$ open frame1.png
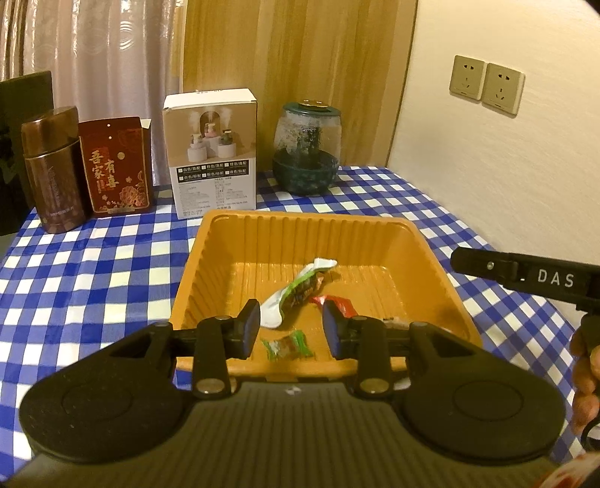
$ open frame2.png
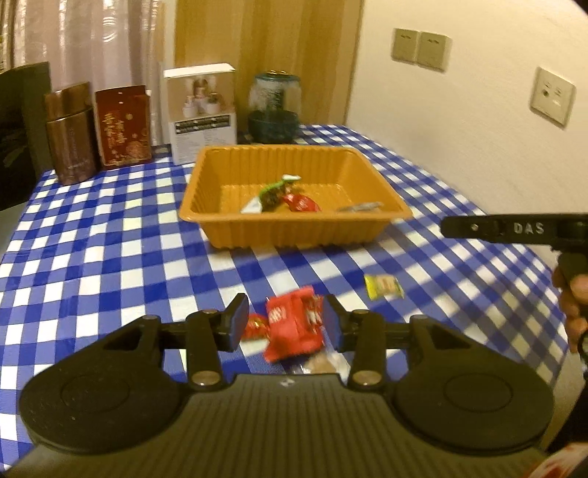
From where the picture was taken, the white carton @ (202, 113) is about 472 mm away.
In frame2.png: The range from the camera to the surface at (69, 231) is 318 mm.
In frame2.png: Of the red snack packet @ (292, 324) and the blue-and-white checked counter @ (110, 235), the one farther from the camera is the blue-and-white checked counter.
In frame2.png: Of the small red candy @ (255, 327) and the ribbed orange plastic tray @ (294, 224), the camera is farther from the ribbed orange plastic tray.
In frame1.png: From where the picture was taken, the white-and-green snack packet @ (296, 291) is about 290 mm away.
